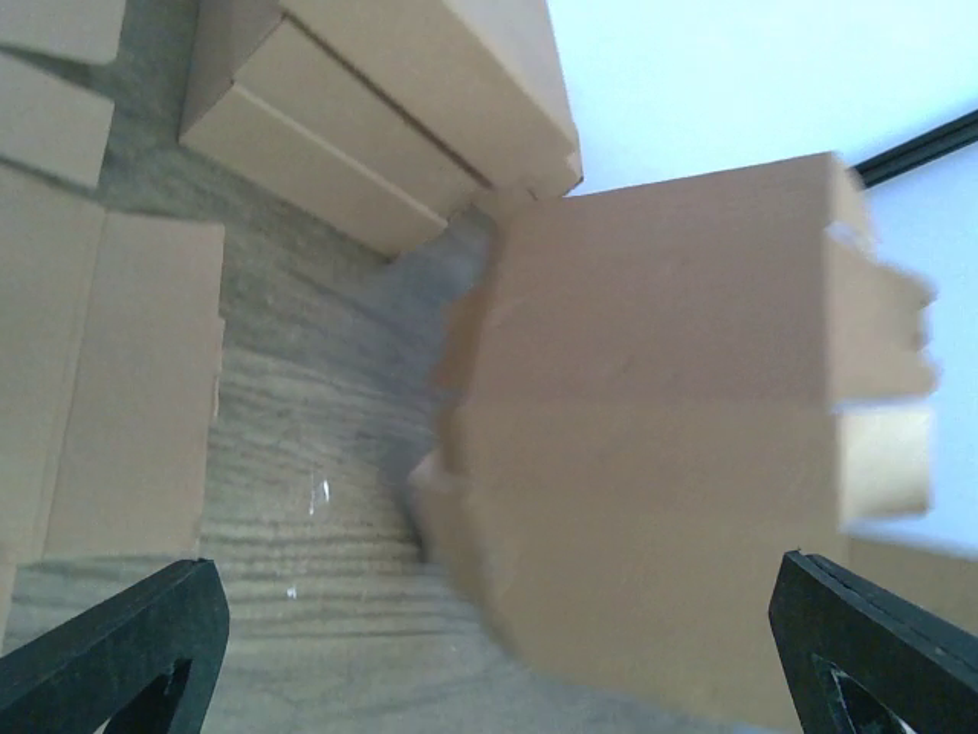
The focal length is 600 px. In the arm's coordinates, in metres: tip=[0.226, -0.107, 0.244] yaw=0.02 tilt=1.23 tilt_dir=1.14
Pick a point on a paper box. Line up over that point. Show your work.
Paper box: pixel (673, 459)
Where the gripper would land: (5, 690)
Offset right in the picture ≈ 0.166 m
Offset up in the picture ≈ 0.092 m
Picture right, in the arm's axes = (cos(yaw), sin(yaw)) = (cos(0.02), sin(0.02)) = (1.000, 0.020)
Picture up, in the arm's axes = (-sin(yaw), cos(yaw)) = (-0.020, 1.000)
Move = offset right × picture right + offset up × picture up = 0.166 × (1.000, 0.020) + 0.092 × (-0.020, 1.000) = (0.164, 0.095) m
Goal = tip + move = (0.226, -0.107) + (0.164, 0.095) = (0.390, -0.012) m
Distance to move = √(0.164² + 0.095²) = 0.190 m
Lined up before the move (within 0.02 m)? 0.190 ≥ 0.02, so no
